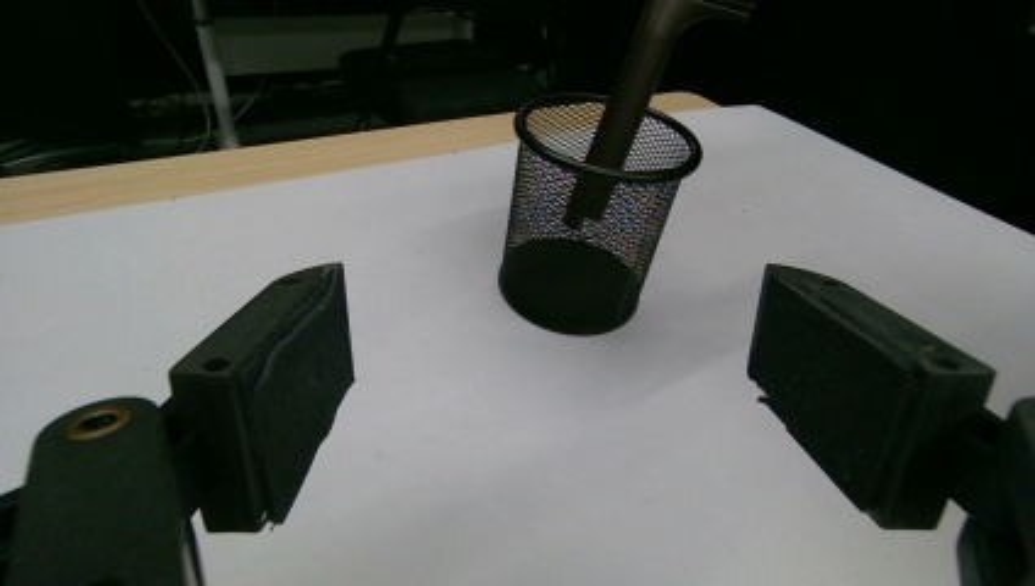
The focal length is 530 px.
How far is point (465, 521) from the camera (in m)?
0.200
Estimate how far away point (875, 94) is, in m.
0.711
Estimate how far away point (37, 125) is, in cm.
145.4
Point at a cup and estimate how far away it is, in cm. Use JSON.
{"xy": [594, 220], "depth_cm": 24.2}
